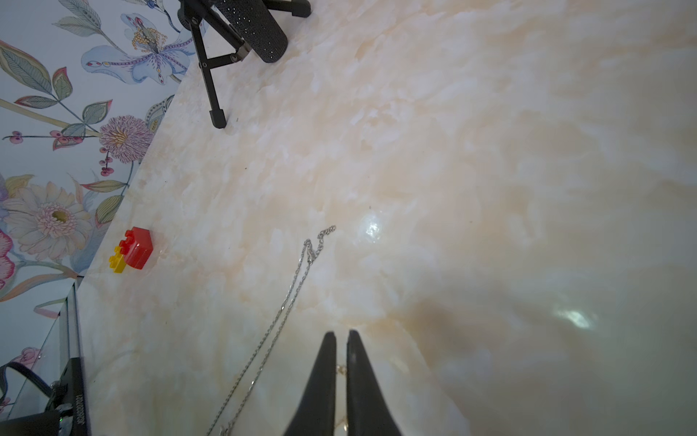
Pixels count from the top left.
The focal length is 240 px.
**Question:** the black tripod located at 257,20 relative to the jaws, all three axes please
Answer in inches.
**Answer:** 3.5 in to the left, then 5.5 in up, then 9.7 in forward

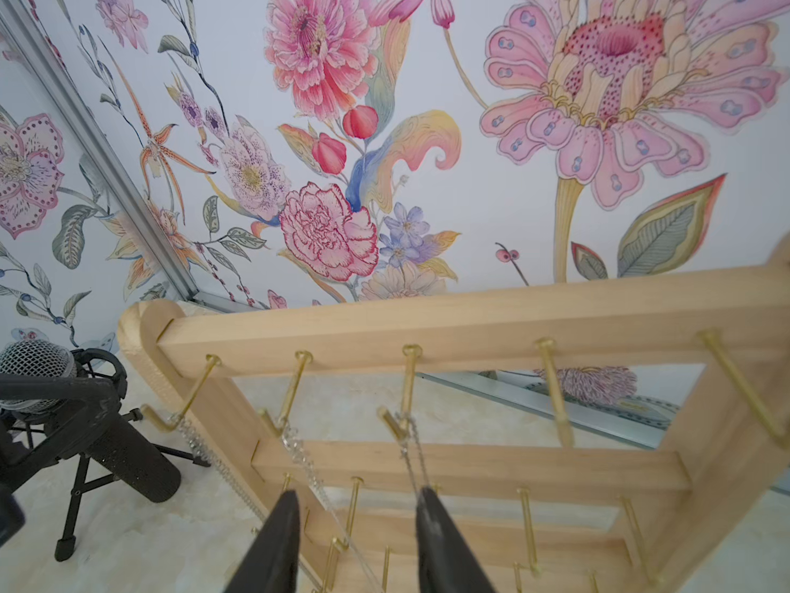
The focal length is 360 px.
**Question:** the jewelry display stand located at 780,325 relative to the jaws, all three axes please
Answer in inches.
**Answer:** 4.2 in to the right, then 1.7 in up, then 0.7 in forward

